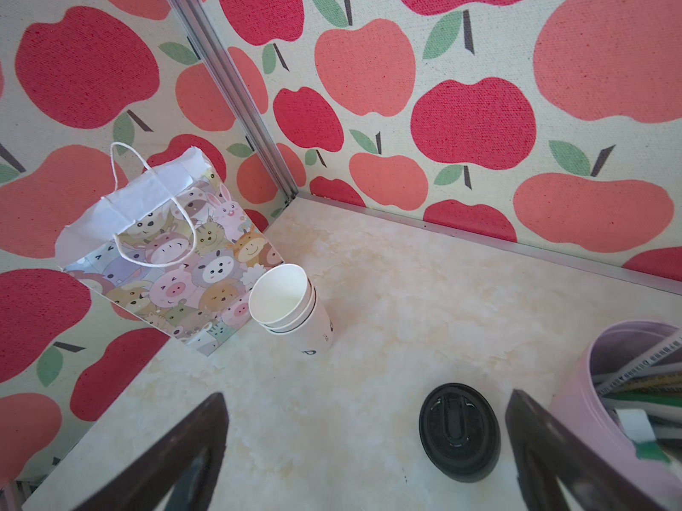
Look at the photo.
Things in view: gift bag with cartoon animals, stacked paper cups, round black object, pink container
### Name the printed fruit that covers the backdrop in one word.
Apples

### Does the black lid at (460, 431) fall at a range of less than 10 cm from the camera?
Nope

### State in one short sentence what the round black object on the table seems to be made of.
It seems to be made of plastic.

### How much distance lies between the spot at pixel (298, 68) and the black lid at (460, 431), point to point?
58.3 cm

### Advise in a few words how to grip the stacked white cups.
Gently, without crushing the sides

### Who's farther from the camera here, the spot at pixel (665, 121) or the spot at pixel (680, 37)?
The spot at pixel (665, 121)

